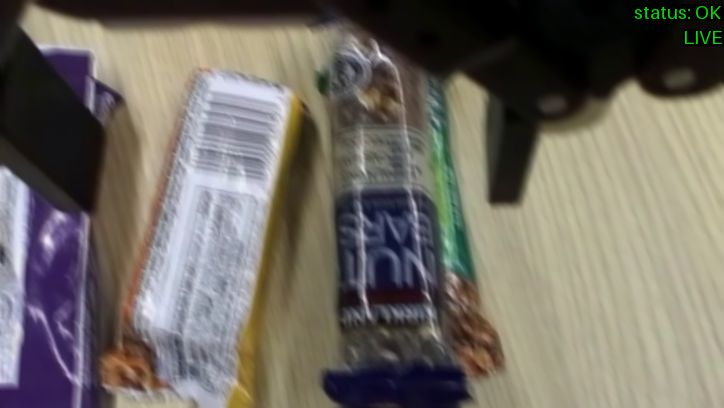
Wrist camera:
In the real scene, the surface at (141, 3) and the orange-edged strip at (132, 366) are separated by 17.1 centimeters, point to point.
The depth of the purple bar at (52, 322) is 23.8 centimeters.
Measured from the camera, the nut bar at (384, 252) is 23.2 centimeters away.
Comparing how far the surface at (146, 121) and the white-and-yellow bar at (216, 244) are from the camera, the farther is the surface at (146, 121).
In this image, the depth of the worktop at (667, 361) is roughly 26.0 centimeters.
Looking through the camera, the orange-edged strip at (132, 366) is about 24.2 centimeters away.
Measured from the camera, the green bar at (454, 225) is 25.8 centimeters away.
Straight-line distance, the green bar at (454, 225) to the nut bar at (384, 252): 3.8 centimeters.
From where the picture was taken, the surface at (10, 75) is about 13.5 centimeters away.
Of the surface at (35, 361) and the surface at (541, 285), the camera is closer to the surface at (35, 361).
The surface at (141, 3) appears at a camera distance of 9.8 centimeters.
